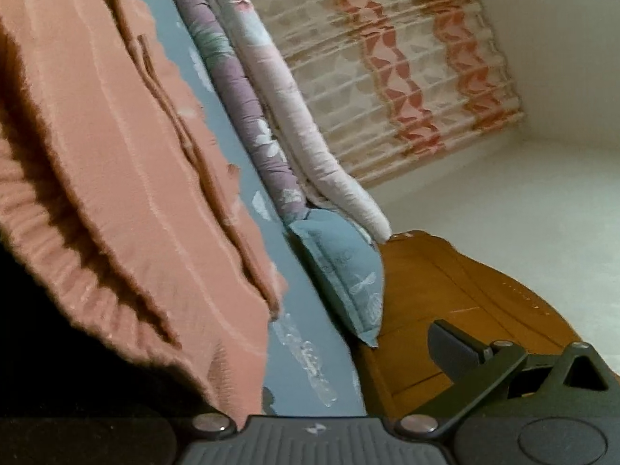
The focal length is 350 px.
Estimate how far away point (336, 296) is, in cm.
98.6
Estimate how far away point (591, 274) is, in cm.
112.9
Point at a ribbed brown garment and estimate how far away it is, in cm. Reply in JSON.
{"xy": [103, 177], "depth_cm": 19.1}
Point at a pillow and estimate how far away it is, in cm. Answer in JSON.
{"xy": [342, 254], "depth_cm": 97.8}
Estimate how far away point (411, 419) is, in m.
0.058
